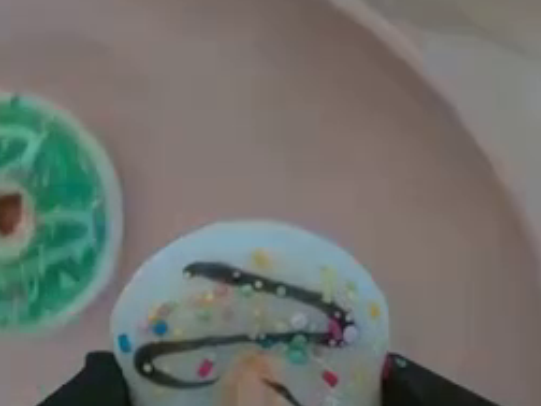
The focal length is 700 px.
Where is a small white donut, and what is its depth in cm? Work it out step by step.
Position in the image: (252, 308)
Edge pixels: (129, 388), (378, 388)
Size in the image = 378 - 129 = 249 px
Physical size: about 3.5 cm
Distance from the camera = focal length * physical size / size in the image = 700 * 3.5 / 249 = 9.8 cm
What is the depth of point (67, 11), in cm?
13.8
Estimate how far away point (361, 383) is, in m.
0.097
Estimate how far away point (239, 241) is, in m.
0.099
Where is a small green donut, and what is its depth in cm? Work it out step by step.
Position in the image: (3, 187)
Edge pixels: (4, 93), (4, 329)
Size in the image = 329 - 93 = 236 px
Physical size: about 4.7 cm
Distance from the camera = focal length * physical size / size in the image = 700 * 4.7 / 236 = 13.9 cm
